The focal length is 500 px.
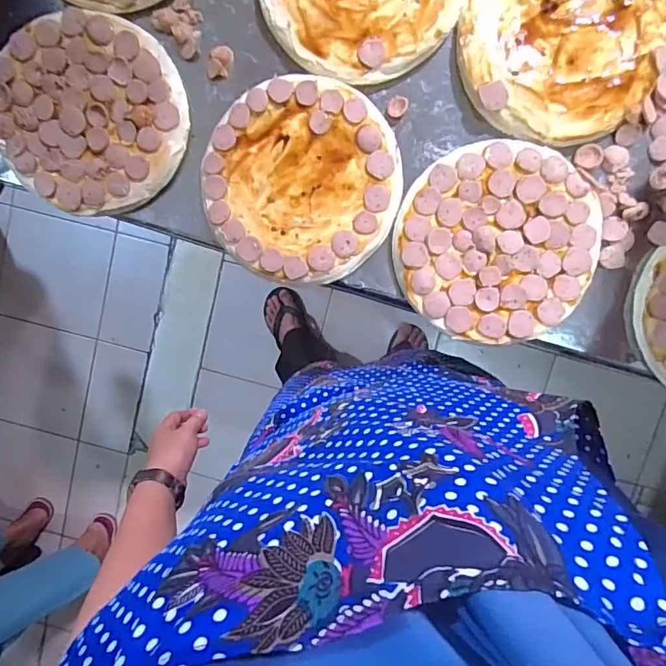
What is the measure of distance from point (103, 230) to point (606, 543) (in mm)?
1491

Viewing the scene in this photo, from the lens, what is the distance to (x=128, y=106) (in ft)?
1.75

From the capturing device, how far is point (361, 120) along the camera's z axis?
0.52m

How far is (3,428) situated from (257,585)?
66.55 inches

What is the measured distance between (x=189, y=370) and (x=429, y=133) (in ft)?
3.48

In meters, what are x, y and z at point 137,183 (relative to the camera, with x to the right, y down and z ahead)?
(-0.207, -0.158, 0.534)

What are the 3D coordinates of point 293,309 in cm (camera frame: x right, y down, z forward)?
(-10.4, -6.2, 131.2)

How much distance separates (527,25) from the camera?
499 mm

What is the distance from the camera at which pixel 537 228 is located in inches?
19.87

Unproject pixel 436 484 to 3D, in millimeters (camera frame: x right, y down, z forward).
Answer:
(41, 60, 195)

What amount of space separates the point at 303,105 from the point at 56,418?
141.8cm

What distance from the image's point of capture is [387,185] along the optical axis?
0.52 m

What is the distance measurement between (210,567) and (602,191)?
50.9 cm

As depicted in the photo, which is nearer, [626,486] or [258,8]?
[258,8]

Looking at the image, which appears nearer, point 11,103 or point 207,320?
point 11,103

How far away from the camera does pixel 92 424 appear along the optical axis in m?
1.45

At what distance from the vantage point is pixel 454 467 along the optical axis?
0.20 m

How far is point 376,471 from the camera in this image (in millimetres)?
211

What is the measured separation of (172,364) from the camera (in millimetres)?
1415

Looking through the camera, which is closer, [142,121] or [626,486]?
[142,121]

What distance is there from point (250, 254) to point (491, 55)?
1.011ft
